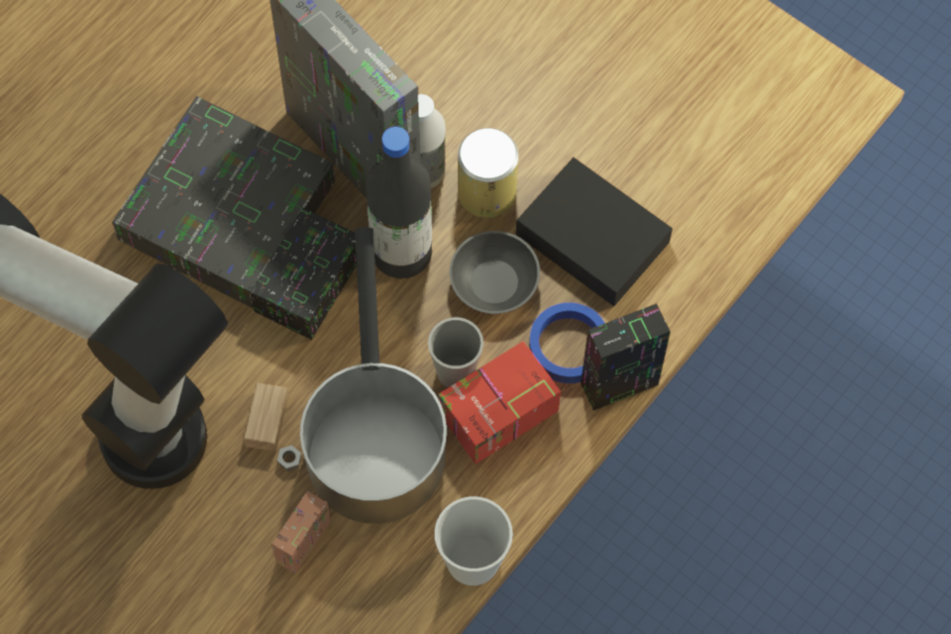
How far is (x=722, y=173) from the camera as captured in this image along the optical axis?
9.333 feet

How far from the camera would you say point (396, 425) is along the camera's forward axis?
2704 mm

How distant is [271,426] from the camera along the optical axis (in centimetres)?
267.5

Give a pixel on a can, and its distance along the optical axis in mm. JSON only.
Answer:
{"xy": [487, 172], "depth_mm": 2720}

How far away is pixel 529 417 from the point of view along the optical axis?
8.743ft

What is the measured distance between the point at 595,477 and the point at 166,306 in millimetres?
1457

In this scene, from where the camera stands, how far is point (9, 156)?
9.342ft

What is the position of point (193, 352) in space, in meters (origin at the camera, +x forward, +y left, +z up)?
(2.252, 0.283, -0.035)

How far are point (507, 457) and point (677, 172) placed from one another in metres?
0.440

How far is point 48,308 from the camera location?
91.36 inches

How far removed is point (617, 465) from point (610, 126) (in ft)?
2.828

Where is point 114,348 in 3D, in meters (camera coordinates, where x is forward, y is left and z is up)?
(2.214, 0.357, -0.031)

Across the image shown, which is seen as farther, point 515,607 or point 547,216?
point 515,607

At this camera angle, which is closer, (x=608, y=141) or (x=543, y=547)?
(x=608, y=141)

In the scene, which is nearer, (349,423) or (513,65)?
(349,423)

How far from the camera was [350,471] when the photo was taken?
105.52 inches

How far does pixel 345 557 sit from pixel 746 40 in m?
0.866

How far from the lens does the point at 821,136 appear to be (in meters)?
2.867
